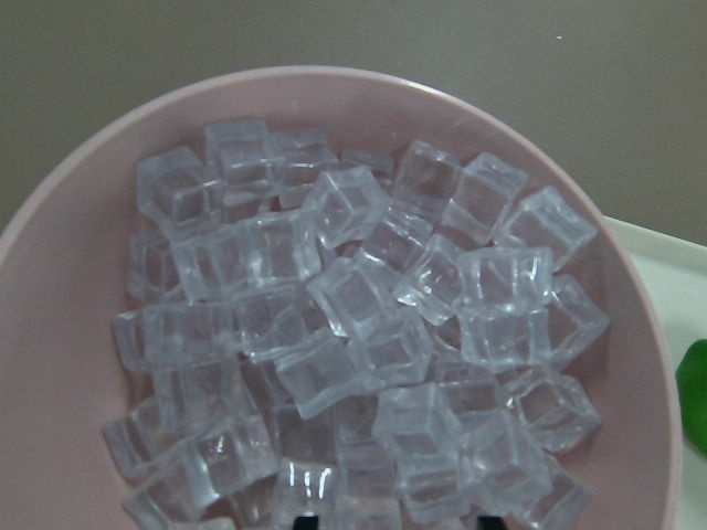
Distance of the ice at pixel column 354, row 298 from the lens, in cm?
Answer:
The camera sees the ice at pixel column 354, row 298 at a depth of 18.1 cm.
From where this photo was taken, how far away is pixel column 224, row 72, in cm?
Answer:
The range from the camera to pixel column 224, row 72 is 28.9 cm.
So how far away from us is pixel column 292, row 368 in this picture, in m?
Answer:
The estimated depth of pixel column 292, row 368 from the camera is 0.174 m.
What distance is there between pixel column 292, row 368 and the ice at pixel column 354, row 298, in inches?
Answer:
distance from pixel column 292, row 368 to the ice at pixel column 354, row 298 is roughly 1.3 in
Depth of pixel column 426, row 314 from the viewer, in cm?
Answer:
Pixel column 426, row 314 sits 18.7 cm from the camera.
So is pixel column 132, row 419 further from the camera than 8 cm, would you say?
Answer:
yes
